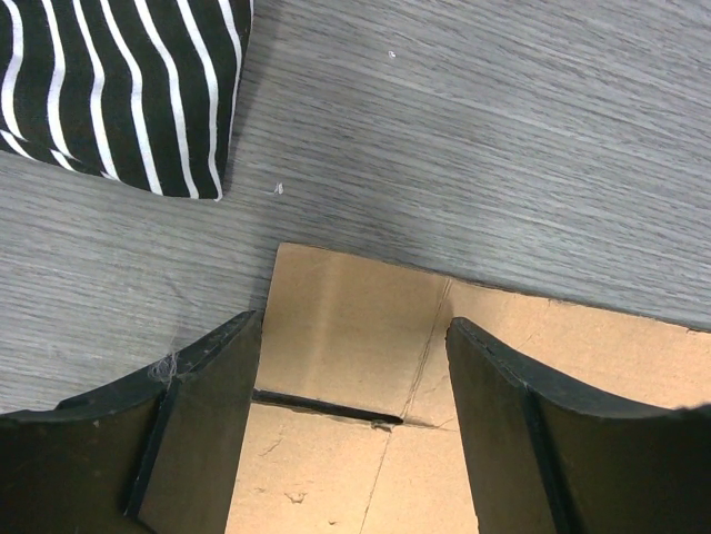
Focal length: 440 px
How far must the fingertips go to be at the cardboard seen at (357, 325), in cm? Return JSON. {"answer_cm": 0.6}
